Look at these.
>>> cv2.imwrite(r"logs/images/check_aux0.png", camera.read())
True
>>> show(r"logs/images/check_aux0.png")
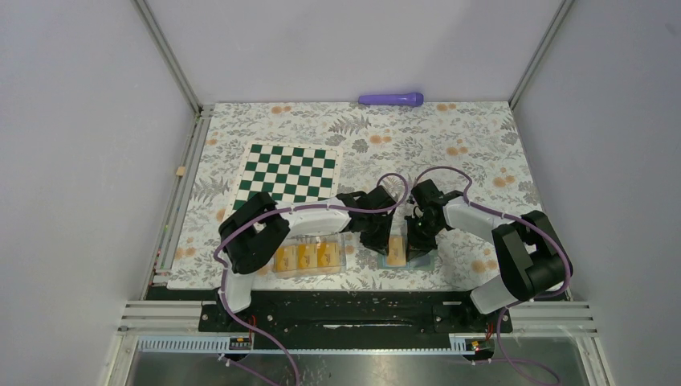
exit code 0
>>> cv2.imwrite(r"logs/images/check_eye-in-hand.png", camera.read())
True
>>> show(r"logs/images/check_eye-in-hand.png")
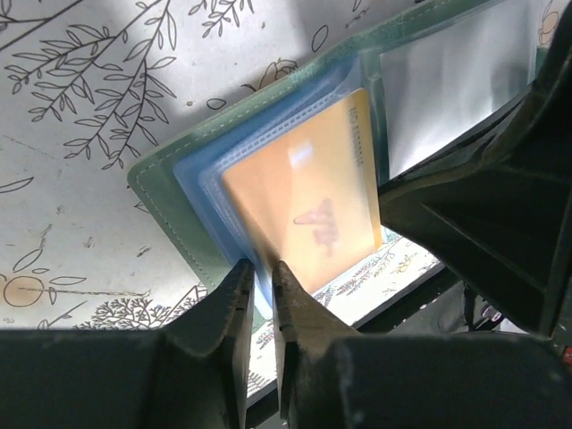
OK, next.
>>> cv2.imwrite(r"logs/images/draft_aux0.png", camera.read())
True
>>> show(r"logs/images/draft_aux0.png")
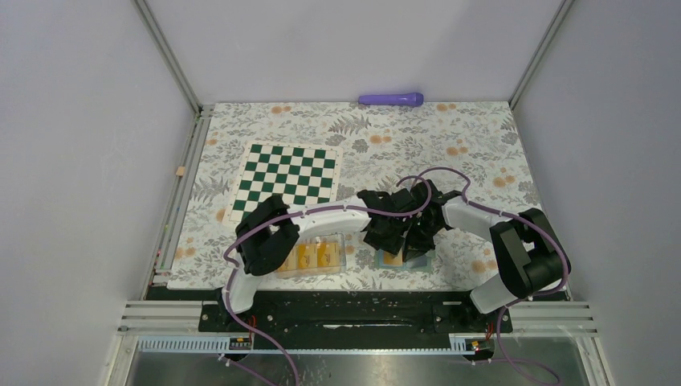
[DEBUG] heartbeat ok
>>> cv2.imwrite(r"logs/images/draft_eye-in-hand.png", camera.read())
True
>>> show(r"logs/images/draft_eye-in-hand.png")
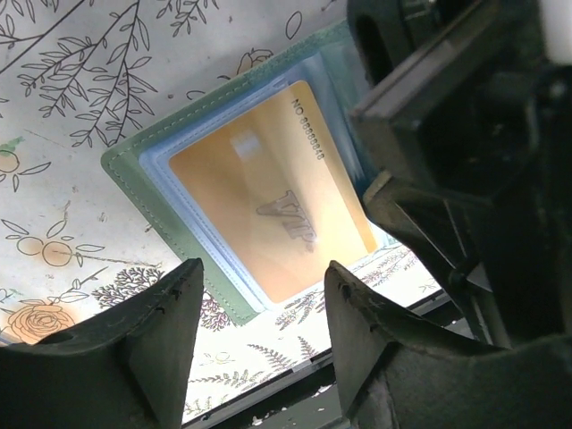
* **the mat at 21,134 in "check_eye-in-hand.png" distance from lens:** 97 millimetres
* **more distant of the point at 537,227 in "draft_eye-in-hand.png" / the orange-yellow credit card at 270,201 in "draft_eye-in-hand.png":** the orange-yellow credit card at 270,201 in "draft_eye-in-hand.png"
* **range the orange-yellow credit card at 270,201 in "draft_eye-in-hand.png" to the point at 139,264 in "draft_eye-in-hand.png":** 65 millimetres
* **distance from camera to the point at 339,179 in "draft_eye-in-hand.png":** 146 millimetres
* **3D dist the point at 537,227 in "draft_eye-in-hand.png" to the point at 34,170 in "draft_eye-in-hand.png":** 147 millimetres
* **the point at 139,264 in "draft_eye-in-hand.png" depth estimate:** 163 millimetres
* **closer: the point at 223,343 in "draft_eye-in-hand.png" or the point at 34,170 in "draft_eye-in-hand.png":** the point at 34,170 in "draft_eye-in-hand.png"
